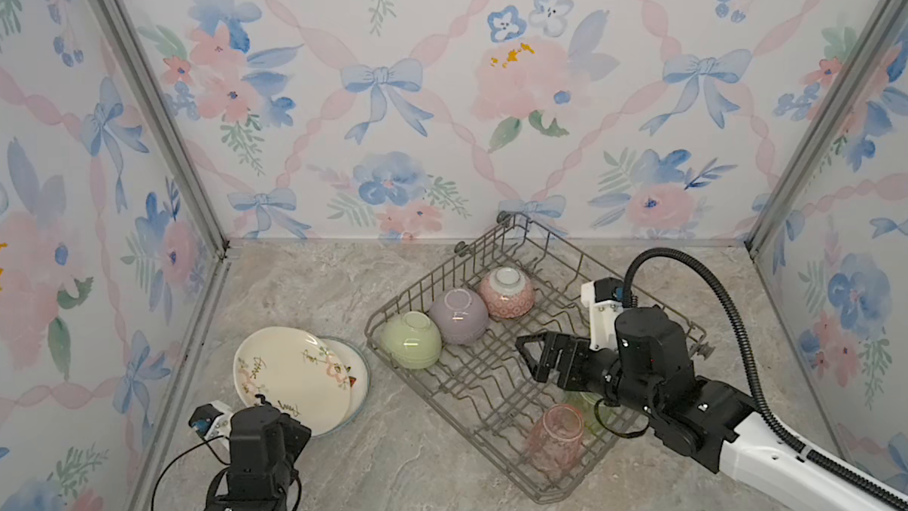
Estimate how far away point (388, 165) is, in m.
1.119
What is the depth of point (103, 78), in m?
0.875
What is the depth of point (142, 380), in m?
0.970
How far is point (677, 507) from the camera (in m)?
0.876
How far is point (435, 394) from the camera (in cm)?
95.1
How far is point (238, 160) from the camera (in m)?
1.106
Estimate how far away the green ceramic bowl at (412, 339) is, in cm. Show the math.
Real size ≈ 10.5 cm
Opposite edges: (382, 339), (442, 339)
Apparent size = 442 - 382 = 60 px
Focal length ≈ 560 px
Depth = focal length · real size / apparent size = 560 · 10.5 / 60 = 98.0 cm
